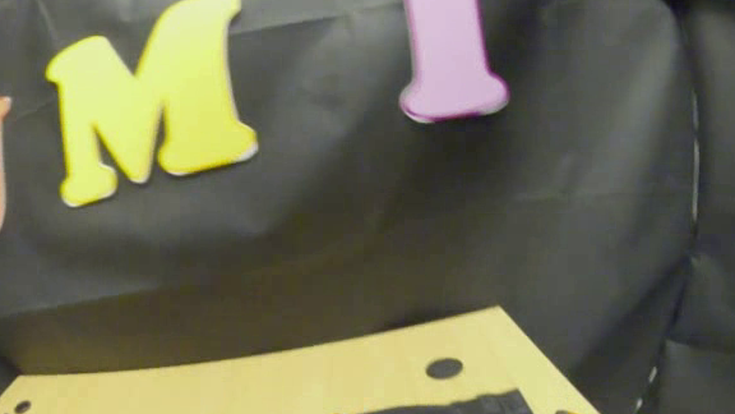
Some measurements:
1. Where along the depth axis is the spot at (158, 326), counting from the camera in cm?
59.2 cm
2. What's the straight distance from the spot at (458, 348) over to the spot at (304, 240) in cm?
27.9 cm
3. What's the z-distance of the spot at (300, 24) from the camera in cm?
50.0 cm
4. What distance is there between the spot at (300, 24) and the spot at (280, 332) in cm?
51.2 cm
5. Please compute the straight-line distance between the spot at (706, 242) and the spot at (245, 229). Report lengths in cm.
79.7 cm
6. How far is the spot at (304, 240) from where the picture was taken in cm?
57.9 cm
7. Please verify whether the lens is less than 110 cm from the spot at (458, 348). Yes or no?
Yes
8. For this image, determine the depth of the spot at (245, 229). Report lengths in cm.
55.4 cm
